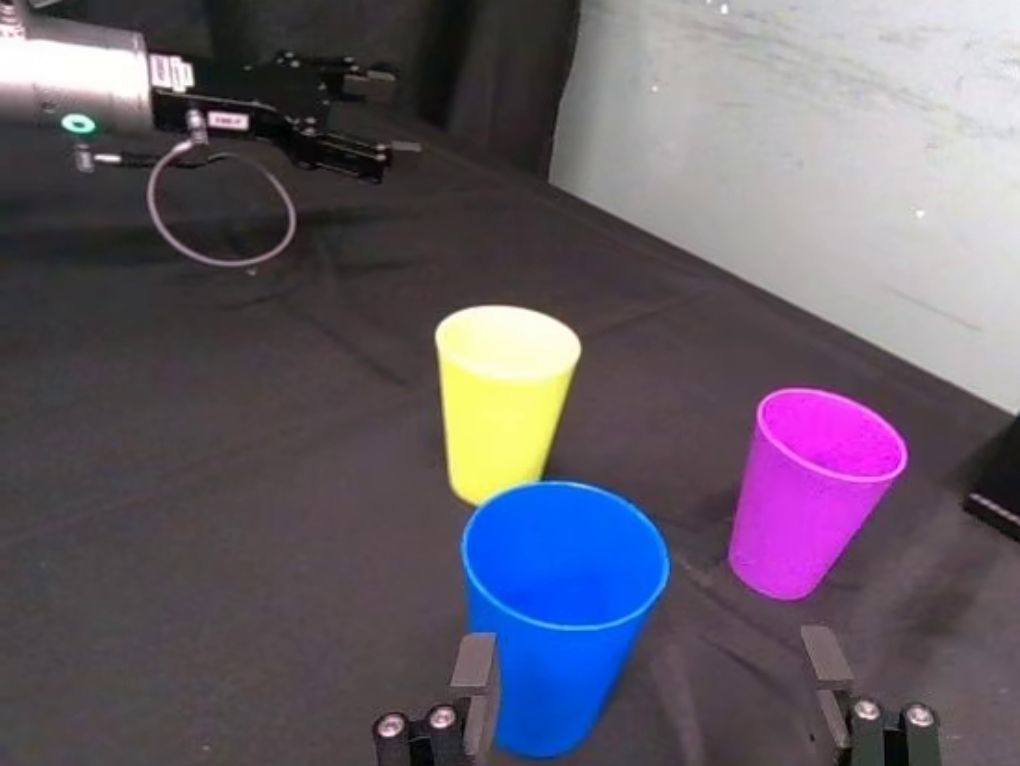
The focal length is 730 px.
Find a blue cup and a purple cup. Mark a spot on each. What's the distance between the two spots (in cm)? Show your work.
Blue cup: at (566, 562), depth ≈ 26.5 cm
Purple cup: at (818, 516), depth ≈ 29.6 cm
Offset in the image plane ≈ 10.2 cm
Depth offset = 29.6 - 26.5 = 3.1 cm
Straight-line distance = sqrt(offset in the image plane^2 + depth offset^2) = sqrt(10.2^2 + 3.1^2) = 10.7 cm
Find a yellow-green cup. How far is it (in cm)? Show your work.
Pixel: (509, 358)
Edge pixels: (442, 408), (564, 397)
Size in pixels = sqrt((564 - 442)^2 + (408 - 397)^2) = 122 px
True size ≈ 5.5 cm
Distance = focal length * true size / size in pixels = 730 * 5.5 / 122 = 32.9 cm
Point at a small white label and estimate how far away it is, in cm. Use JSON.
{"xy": [219, 121], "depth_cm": 42.4}
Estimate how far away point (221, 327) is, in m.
0.443
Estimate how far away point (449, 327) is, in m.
0.326
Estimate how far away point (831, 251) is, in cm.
86.1
